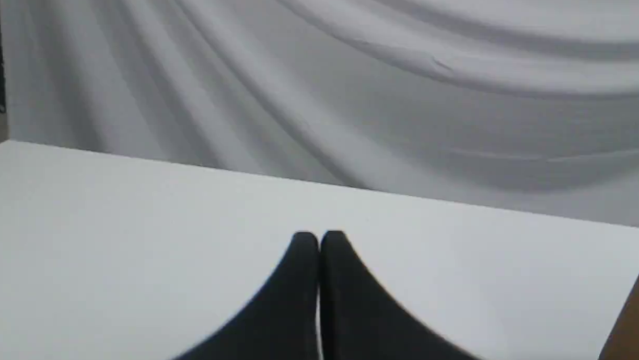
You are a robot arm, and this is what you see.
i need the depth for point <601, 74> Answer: 1.125 m.
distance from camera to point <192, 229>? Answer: 0.567 m.
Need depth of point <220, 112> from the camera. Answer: 1.194 m.
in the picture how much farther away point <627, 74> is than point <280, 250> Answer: 0.583 m.
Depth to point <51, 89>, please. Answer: 1.176 m.
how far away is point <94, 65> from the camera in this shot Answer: 1.152 m.
